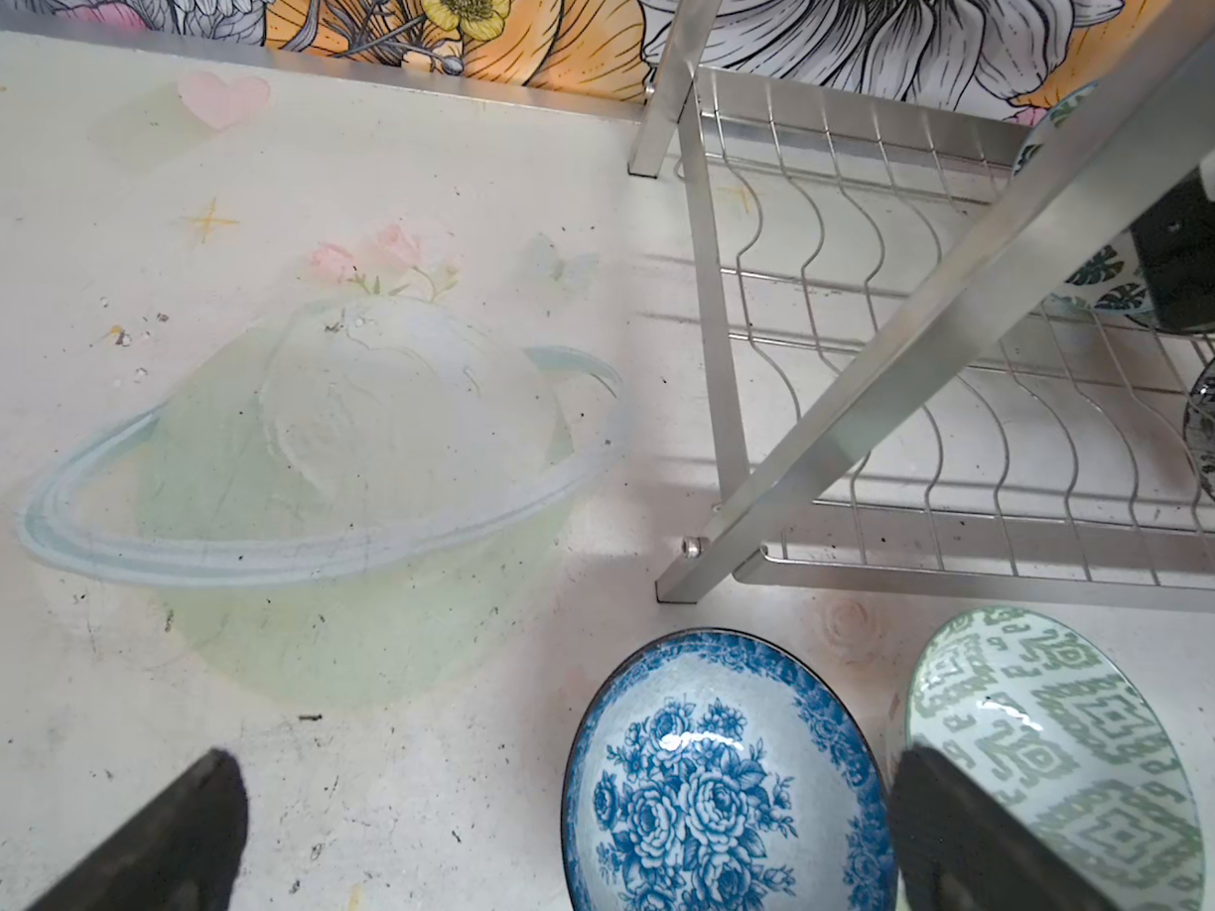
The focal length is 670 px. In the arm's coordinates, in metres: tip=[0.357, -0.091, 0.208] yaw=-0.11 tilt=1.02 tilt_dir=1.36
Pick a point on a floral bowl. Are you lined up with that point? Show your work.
Floral bowl: at (727, 817)
Spot straight below the gripper: (481, 832)
Gap right in the picture ~ 0.098 m
Gap up in the picture ~ 0.004 m
Picture right, in the arm's axes = (cos(yaw), sin(yaw)) = (cos(-0.11), sin(-0.11)) = (0.994, -0.110)
Picture up, in the arm's axes = (-sin(yaw), cos(yaw)) = (0.110, 0.994)
Move = gap right * picture right + gap up * picture up = 0.098 * (0.994, -0.110) + 0.004 * (0.110, 0.994) = (0.098, -0.007) m
New position = tip + move = (0.357, -0.091) + (0.098, -0.007) = (0.455, -0.098) m
Distance to move = sqrt(0.098**2 + (-0.007)**2) = 0.098 m
Lined up (within 0.02 m)? 0.098 >= 0.02, so no
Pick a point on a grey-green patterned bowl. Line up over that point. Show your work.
Grey-green patterned bowl: at (1017, 697)
Spot straight below the gripper: (481, 832)
Gap right in the picture ~ 0.237 m
Gap up in the picture ~ 0.047 m
Picture right, in the arm's axes = (cos(yaw), sin(yaw)) = (cos(-0.11), sin(-0.11)) = (0.994, -0.110)
Picture up, in the arm's axes = (-sin(yaw), cos(yaw)) = (0.110, 0.994)
Move = gap right * picture right + gap up * picture up = 0.237 * (0.994, -0.110) + 0.047 * (0.110, 0.994) = (0.241, 0.021) m
New position = tip + move = (0.357, -0.091) + (0.241, 0.021) = (0.598, -0.070) m
Distance to move = sqrt(0.241**2 + 0.021**2) = 0.242 m
Lined up before the move (within 0.02 m)? 0.242 >= 0.02, so no
